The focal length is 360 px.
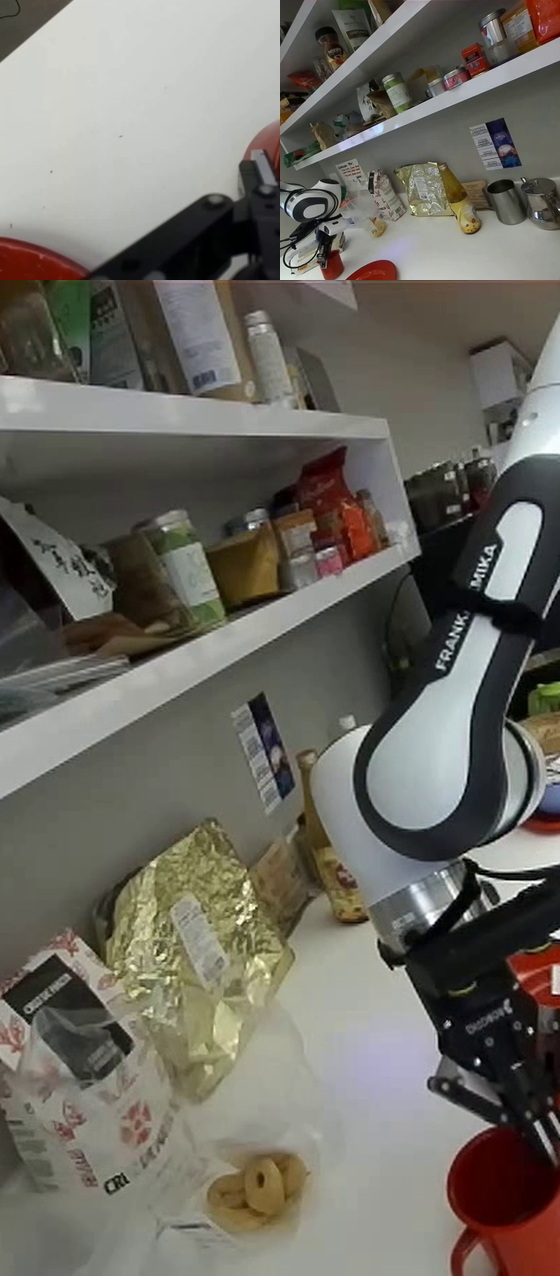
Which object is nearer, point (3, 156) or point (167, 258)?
point (167, 258)

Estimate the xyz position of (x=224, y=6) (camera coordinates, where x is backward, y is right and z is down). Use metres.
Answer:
(-0.254, 0.062, -0.099)

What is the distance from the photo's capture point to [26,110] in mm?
267

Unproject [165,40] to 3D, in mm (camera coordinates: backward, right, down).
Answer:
(-258, 19, -72)

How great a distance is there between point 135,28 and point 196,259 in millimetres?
198

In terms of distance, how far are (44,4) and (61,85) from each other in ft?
4.215

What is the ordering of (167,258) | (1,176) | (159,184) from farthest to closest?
(1,176), (159,184), (167,258)

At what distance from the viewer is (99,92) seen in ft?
0.852

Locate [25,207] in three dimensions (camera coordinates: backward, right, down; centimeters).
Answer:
(-25.5, -7.4, 4.5)

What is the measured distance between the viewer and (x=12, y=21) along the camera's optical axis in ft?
4.701

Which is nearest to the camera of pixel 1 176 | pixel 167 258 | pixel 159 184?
pixel 167 258

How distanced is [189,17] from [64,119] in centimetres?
11.5

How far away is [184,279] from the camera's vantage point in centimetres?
9.9

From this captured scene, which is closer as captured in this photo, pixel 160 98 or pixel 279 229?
pixel 279 229

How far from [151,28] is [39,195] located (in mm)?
140

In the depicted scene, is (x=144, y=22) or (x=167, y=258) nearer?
(x=167, y=258)

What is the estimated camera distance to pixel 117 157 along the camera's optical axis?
0.249m

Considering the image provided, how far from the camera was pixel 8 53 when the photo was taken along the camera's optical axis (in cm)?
140.9

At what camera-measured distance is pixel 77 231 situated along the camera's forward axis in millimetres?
246

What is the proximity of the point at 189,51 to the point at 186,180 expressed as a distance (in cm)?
9.2

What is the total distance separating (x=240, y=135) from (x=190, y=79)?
0.174 feet

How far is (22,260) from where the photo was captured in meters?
0.225

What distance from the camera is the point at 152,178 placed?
0.796ft
